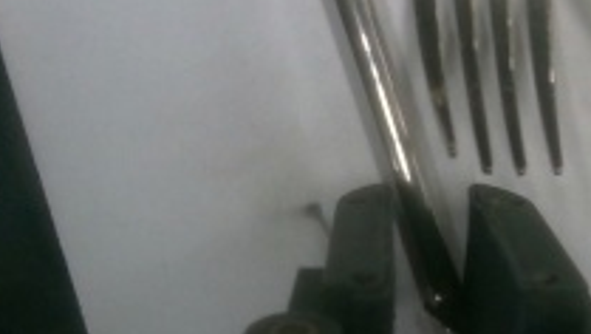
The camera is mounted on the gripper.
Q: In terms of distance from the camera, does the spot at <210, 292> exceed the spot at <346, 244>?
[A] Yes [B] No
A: A
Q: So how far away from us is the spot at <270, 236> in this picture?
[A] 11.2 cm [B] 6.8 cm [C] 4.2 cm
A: A
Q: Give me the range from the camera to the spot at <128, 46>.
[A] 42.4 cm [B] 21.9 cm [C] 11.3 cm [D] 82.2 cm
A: C
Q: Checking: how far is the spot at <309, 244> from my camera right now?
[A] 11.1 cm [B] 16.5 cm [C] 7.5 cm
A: A
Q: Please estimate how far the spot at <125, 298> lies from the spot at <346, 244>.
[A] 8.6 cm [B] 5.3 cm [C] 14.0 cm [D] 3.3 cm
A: B
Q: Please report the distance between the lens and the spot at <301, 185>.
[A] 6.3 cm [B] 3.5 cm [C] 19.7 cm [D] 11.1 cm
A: D
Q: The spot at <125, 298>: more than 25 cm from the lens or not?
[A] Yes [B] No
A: B
